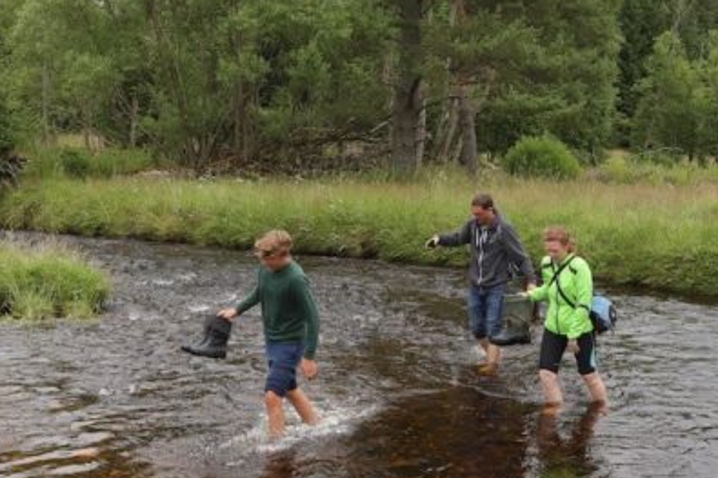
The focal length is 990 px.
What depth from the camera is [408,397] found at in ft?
34.6

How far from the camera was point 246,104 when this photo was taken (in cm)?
3288

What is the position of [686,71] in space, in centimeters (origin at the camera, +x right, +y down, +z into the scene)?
(1957, -1001, 5766)

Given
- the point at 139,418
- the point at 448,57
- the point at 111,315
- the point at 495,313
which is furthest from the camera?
the point at 448,57

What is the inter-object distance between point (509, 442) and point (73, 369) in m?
5.42

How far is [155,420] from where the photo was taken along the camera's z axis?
9.72 m

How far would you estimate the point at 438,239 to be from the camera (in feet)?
39.5

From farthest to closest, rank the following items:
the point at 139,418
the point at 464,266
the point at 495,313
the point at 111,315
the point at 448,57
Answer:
the point at 448,57
the point at 464,266
the point at 111,315
the point at 495,313
the point at 139,418

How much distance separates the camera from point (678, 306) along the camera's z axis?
15.8m

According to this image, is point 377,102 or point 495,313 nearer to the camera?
point 495,313

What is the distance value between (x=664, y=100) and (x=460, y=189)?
1477 inches

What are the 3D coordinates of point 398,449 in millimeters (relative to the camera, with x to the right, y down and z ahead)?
(361, 1840, 8720)

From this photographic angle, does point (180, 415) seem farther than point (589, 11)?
No

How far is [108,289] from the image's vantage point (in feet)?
53.1

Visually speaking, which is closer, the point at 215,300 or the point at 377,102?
the point at 215,300

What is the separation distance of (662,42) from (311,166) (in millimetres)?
33527

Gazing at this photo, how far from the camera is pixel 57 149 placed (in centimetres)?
3407

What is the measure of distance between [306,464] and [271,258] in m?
1.76

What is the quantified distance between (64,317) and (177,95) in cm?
1861

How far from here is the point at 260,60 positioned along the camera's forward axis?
31111 mm

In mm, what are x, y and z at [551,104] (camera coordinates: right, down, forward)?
(7514, -5238, 38060)

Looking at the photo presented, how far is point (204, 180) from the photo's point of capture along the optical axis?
28865 millimetres

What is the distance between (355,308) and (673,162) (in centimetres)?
2571
